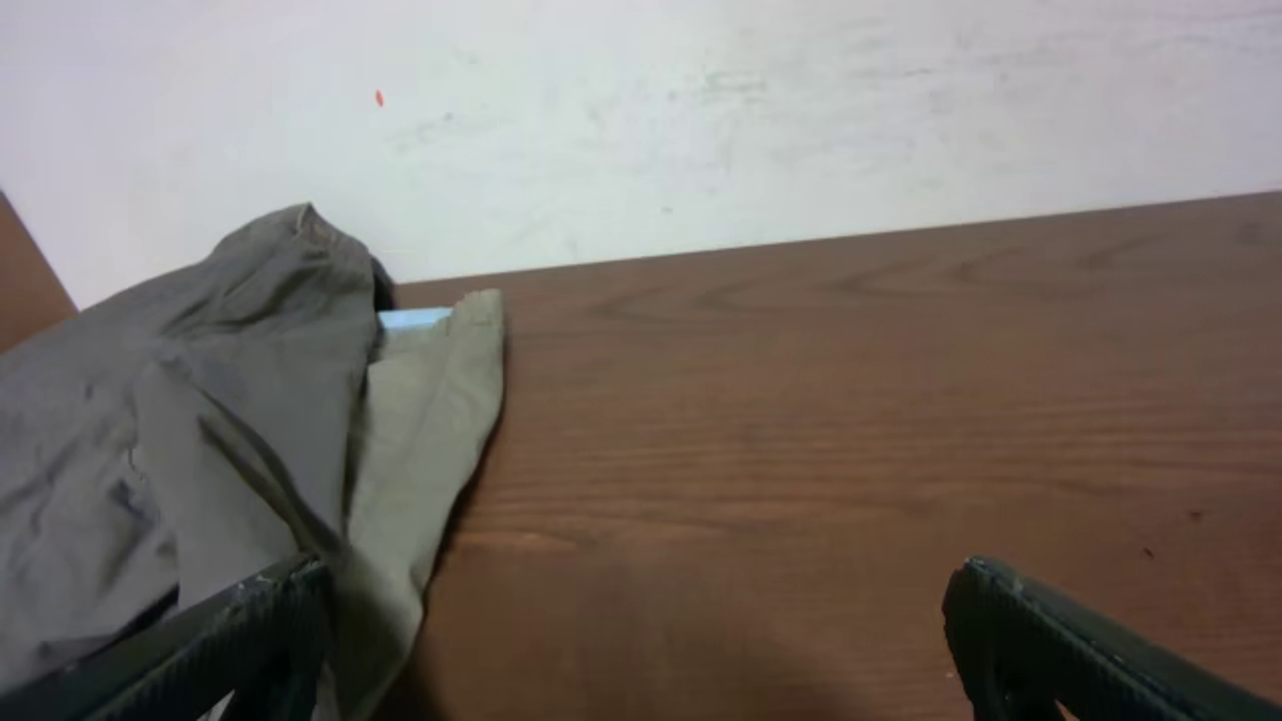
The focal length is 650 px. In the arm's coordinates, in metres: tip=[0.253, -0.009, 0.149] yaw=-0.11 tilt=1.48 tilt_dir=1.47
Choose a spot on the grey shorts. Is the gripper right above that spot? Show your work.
Grey shorts: pixel (181, 461)
Where the gripper would land: below the picture
Error right in the picture ≈ -0.175 m
Error up in the picture ≈ 0.116 m
Picture right, in the arm's axes = (cos(yaw), sin(yaw)) = (cos(-0.11), sin(-0.11)) = (0.994, -0.110)
Picture up, in the arm's axes = (-sin(yaw), cos(yaw)) = (0.110, 0.994)
Move = error right × picture right + error up × picture up = -0.175 × (0.994, -0.110) + 0.116 × (0.110, 0.994) = (-0.161, 0.135) m
New position = tip + move = (0.253, -0.009) + (-0.161, 0.135) = (0.092, 0.126) m
Length of the move = √((-0.161)² + 0.135²) = 0.210 m
Lined up (within 0.02 m)? 0.210 ≥ 0.02, so no
